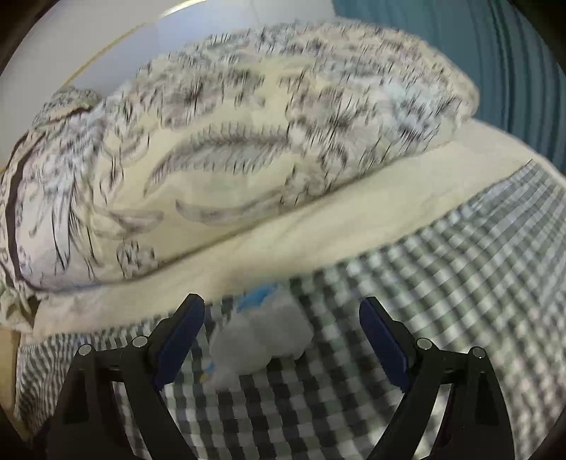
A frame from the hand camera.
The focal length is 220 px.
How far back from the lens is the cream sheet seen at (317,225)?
The depth is 20.4 cm.
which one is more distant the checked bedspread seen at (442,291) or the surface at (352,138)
That's the surface at (352,138).
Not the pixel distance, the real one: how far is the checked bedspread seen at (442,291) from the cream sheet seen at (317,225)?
Looks like 12.5 cm.
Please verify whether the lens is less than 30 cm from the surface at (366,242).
Yes
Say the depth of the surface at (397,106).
The depth is 19.6 cm.
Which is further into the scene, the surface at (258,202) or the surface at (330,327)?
The surface at (258,202) sits farther back.
